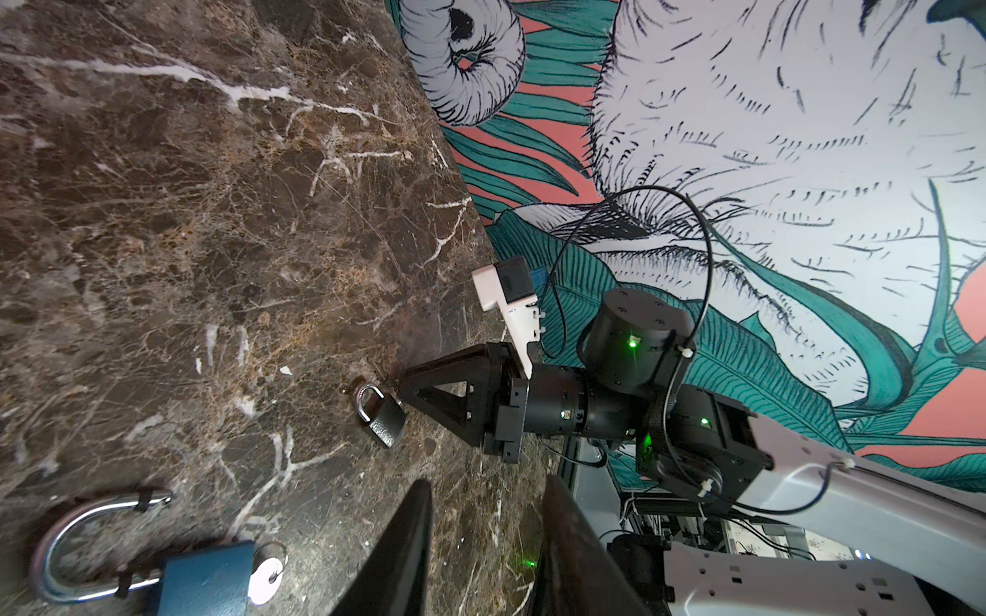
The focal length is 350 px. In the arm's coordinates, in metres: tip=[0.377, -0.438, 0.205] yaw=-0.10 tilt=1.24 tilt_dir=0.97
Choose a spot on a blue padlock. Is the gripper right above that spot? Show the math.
Blue padlock: at (200, 582)
Spot straight below the gripper: (199, 505)
Gap right in the image ≈ 0.006 m
Gap up in the image ≈ -0.032 m
Image right, in the arm's axes = (cos(yaw), sin(yaw)) = (cos(-0.10), sin(-0.10)) = (0.995, -0.100)
Image up, in the arm's axes = (-sin(yaw), cos(yaw)) = (0.100, 0.995)
Move = gap right × image right + gap up × image up = 0.006 × (0.995, -0.100) + (-0.032) × (0.100, 0.995) = (0.003, -0.032) m
New position = tip + move = (0.377, -0.438) + (0.003, -0.032) = (0.380, -0.470) m
Distance to move = √(0.003² + (-0.032)²) = 0.032 m
Lined up (within 0.02 m)? 0.032 ≥ 0.02, so no
